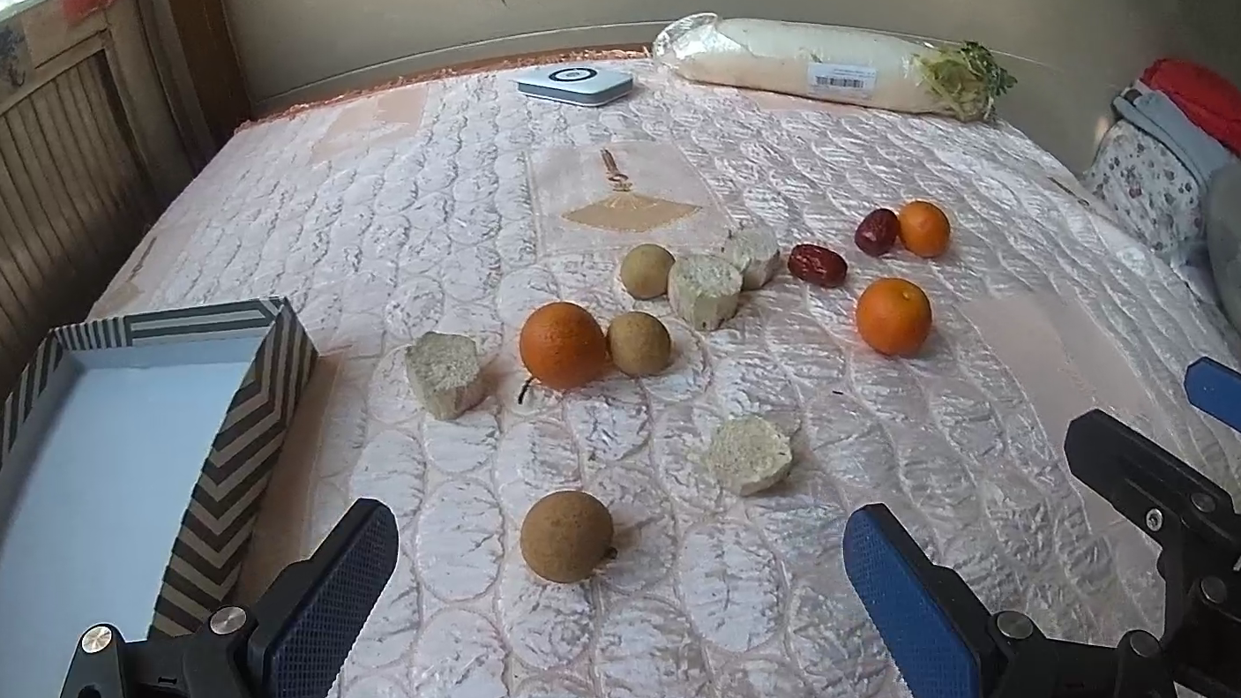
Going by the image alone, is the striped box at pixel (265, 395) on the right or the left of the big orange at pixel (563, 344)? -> left
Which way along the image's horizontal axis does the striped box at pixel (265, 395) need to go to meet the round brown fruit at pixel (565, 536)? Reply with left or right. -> right
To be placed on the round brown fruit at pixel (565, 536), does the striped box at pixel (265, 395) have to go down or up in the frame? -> down
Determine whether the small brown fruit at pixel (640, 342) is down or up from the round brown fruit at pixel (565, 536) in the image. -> up
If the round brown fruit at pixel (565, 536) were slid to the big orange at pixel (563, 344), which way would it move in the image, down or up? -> up
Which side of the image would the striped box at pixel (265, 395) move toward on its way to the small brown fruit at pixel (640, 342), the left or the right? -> right
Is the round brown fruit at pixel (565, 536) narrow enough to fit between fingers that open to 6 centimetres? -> yes
